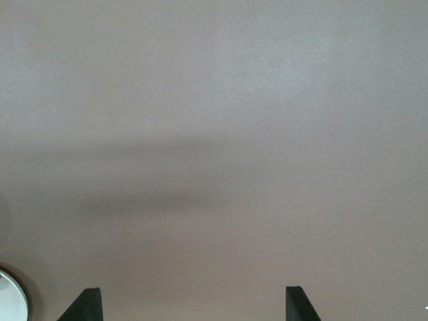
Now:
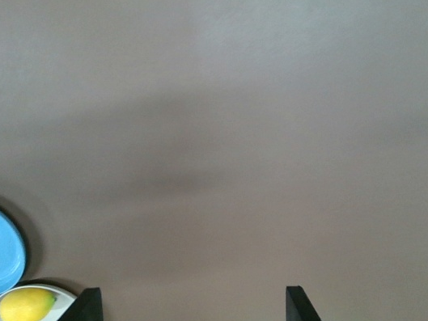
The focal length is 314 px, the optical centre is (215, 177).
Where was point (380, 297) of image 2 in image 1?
[276, 311]
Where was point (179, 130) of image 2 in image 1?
[123, 150]
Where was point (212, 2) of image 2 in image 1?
[158, 60]
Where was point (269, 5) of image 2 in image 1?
[199, 68]
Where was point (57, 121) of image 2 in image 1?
[27, 130]
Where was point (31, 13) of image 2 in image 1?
[23, 47]
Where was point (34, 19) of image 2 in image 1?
[24, 52]
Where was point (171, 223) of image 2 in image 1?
[108, 225]
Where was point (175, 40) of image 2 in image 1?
[127, 82]
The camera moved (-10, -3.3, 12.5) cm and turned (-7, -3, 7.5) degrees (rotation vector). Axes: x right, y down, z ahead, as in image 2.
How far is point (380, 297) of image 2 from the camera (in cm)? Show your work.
Same point in image 1: (276, 311)
Lens distortion: small
Corrected for the turn = (276, 311) rotated by (7, 3, -7.5) degrees = (304, 259)
Disparity in x = 304 − 380 = -76 px
Pixels from centre = 304 − 215 = 89 px
Depth = (focal length × move right − pixels from centre × move ahead) / disparity = (314 × (-10) − 89 × 12.5) / (-76) = (-3140 − 1112.5) / (-76) = -4252.5 / (-76) = 56.0 cm
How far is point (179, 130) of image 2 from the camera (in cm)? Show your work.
Same point in image 1: (123, 150)
Lens distortion: small
Corrected for the turn = (123, 150) rotated by (7, 3, -7.5) degrees = (134, 123)
Disparity in x = 134 − 179 = -45 px
Pixels from centre = 134 − 215 = -81 px
Depth = (focal length × move right − pixels from centre × move ahead) / disparity = (314 × (-10) − (-81) × 12.5) / (-45) = (-3140 − (-1012.5)) / (-45) = -2127.5 / (-45) = 47.3 cm
